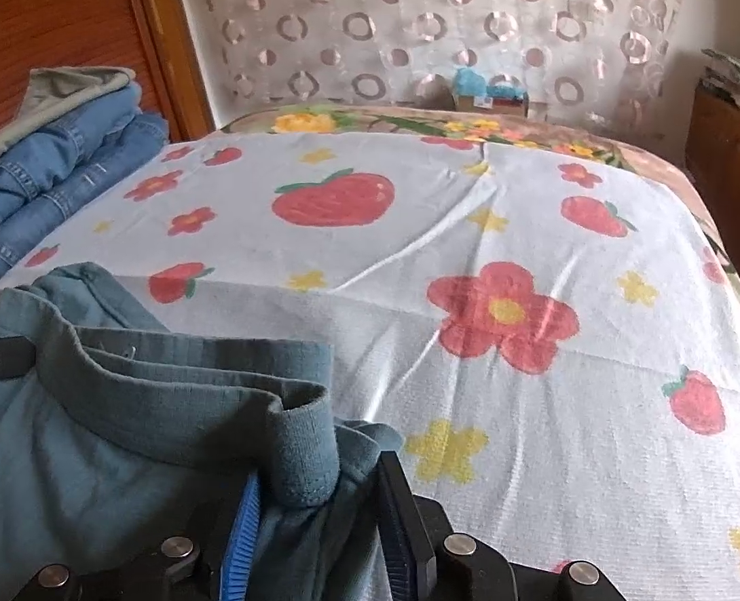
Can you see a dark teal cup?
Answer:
no
What distance separates the pants at (69, 455) from the camera? Measure in cm. Roughly is fine. If it isn't there, say "None".
Answer:
11 cm
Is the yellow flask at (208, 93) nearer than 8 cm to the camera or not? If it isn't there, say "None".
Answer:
None
